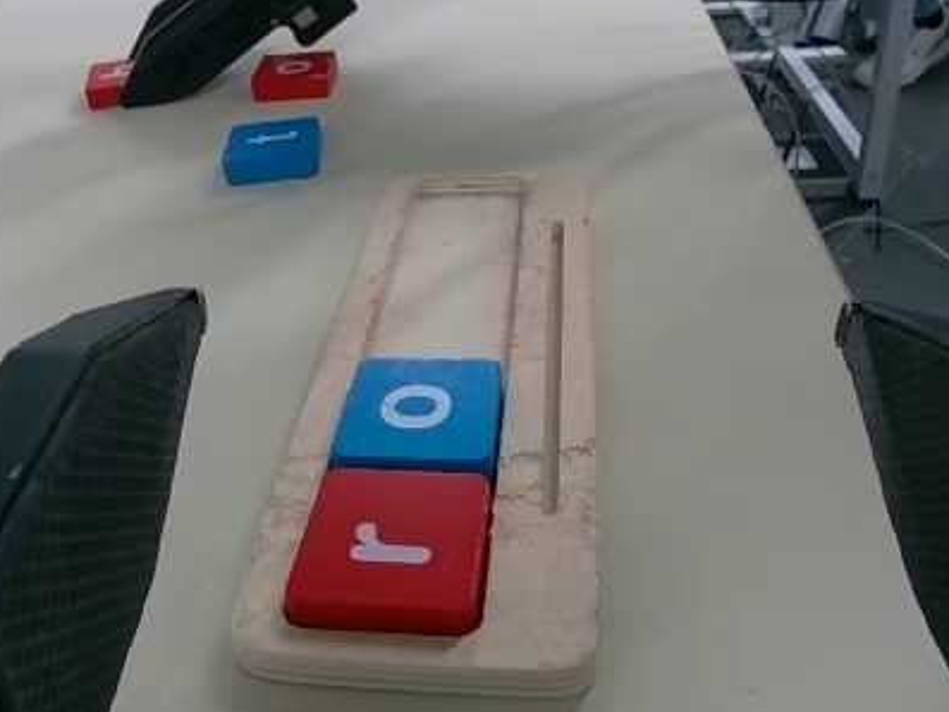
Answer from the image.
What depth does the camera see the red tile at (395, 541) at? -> about 15.2 centimeters
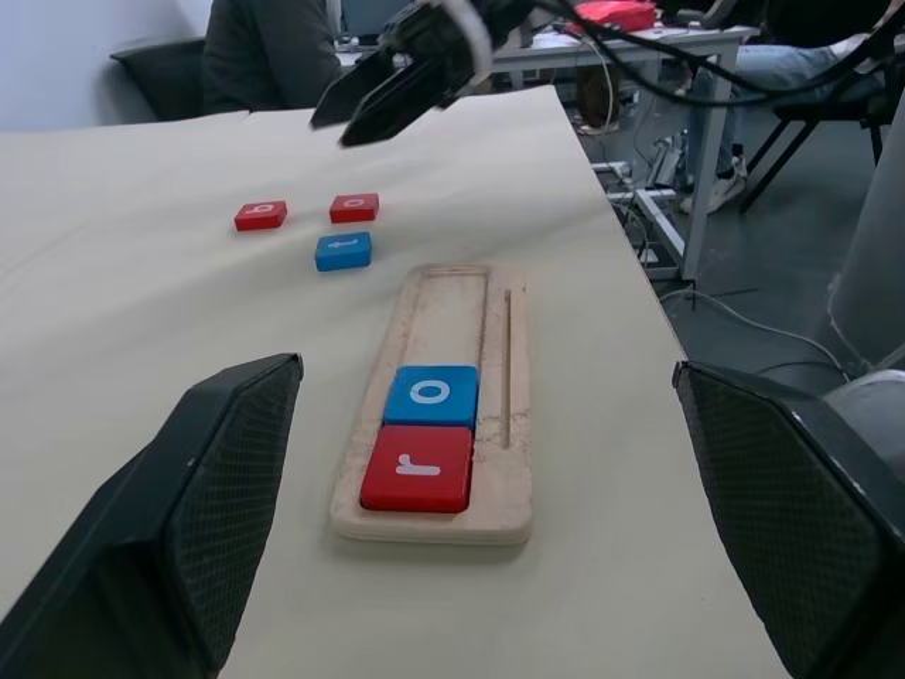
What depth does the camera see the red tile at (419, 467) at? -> about 16.2 centimeters
